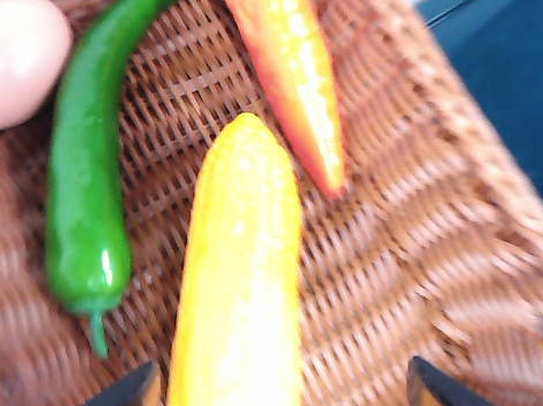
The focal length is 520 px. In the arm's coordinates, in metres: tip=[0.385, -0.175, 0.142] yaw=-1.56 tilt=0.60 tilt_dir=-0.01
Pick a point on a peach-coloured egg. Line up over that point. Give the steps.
Peach-coloured egg: at (0, 59)
Where the gripper would land: (286, 373)
Offset right in the image ≈ -0.110 m
Offset up in the image ≈ 0.120 m
Image right, in the arm's axes = (cos(yaw), sin(yaw)) = (cos(-1.56), sin(-1.56)) = (0.011, -1.000)
Image up, in the arm's axes = (-sin(yaw), cos(yaw)) = (1.000, 0.011)
Move = offset right · image right + offset up · image up = -0.110 · (0.011, -1.000) + 0.120 · (1.000, 0.011) = (0.119, 0.111) m
Goal = tip + move = (0.385, -0.175) + (0.119, 0.111) = (0.504, -0.064) m
Distance to move = √(0.119² + 0.111²) = 0.163 m
Lined up before the move (within 0.02 m)? 0.163 ≥ 0.02, so no
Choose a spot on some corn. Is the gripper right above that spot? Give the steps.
Corn: at (237, 318)
Where the gripper would land: (286, 373)
Offset right in the image ≈ -0.017 m
Offset up in the image ≈ 0.018 m
Image right, in the arm's axes = (cos(yaw), sin(yaw)) = (cos(-1.56), sin(-1.56)) = (0.011, -1.000)
Image up, in the arm's axes = (-sin(yaw), cos(yaw)) = (1.000, 0.011)
Move = offset right · image right + offset up · image up = -0.017 · (0.011, -1.000) + 0.018 · (1.000, 0.011) = (0.018, 0.017) m
Goal = tip + move = (0.385, -0.175) + (0.018, 0.017) = (0.403, -0.158) m
Distance to move = √(0.018² + 0.017²) = 0.025 m
Lined up (within 0.02 m)? 0.025 ≥ 0.02, so no
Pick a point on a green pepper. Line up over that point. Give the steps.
Green pepper: at (83, 192)
Where the gripper would land: (286, 373)
Offset right in the image ≈ -0.078 m
Offset up in the image ≈ 0.069 m
Image right, in the arm's axes = (cos(yaw), sin(yaw)) = (cos(-1.56), sin(-1.56)) = (0.011, -1.000)
Image up, in the arm's axes = (-sin(yaw), cos(yaw)) = (1.000, 0.011)
Move = offset right · image right + offset up · image up = -0.078 · (0.011, -1.000) + 0.069 · (1.000, 0.011) = (0.068, 0.079) m
Goal = tip + move = (0.385, -0.175) + (0.068, 0.079) = (0.453, -0.096) m
Distance to move = √(0.068² + 0.079²) = 0.104 m
Lined up before the move (within 0.02 m)? 0.104 ≥ 0.02, so no
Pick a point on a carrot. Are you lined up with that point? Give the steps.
Carrot: at (288, 65)
Where the gripper would land: (286, 373)
Offset right in the image ≈ 0.002 m
Offset up in the image ≈ 0.121 m
Image right, in the arm's axes = (cos(yaw), sin(yaw)) = (cos(-1.56), sin(-1.56)) = (0.011, -1.000)
Image up, in the arm's axes = (-sin(yaw), cos(yaw)) = (1.000, 0.011)
Move = offset right · image right + offset up · image up = 0.002 · (0.011, -1.000) + 0.121 · (1.000, 0.011) = (0.121, -0.001) m
Goal = tip + move = (0.385, -0.175) + (0.121, -0.001) = (0.506, -0.176) m
Distance to move = √(0.121² + (-0.001)²) = 0.121 m
Lined up (within 0.02 m)? 0.121 ≥ 0.02, so no
